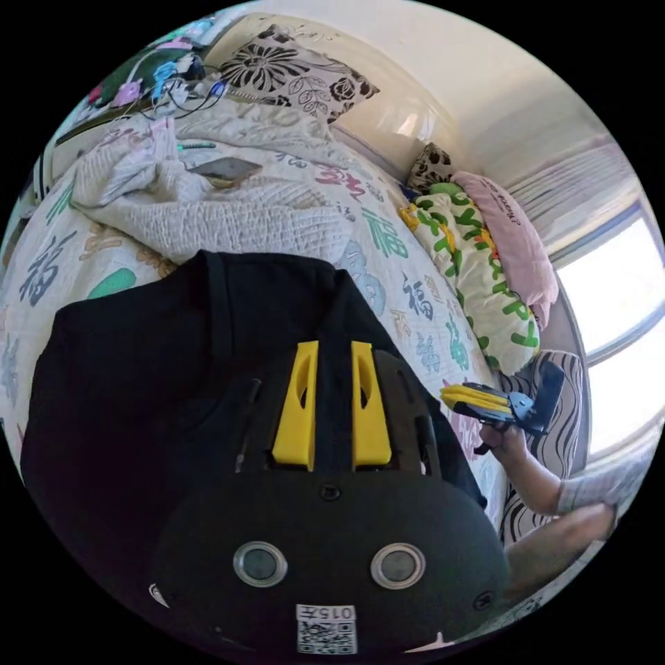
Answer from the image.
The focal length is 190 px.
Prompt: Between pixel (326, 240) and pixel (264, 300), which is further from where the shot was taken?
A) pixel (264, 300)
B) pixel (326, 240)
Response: B

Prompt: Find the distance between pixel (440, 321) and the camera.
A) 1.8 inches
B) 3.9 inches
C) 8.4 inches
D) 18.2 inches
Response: D

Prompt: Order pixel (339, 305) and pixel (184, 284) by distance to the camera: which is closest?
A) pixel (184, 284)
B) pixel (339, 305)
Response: A

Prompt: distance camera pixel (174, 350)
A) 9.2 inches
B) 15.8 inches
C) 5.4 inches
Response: C

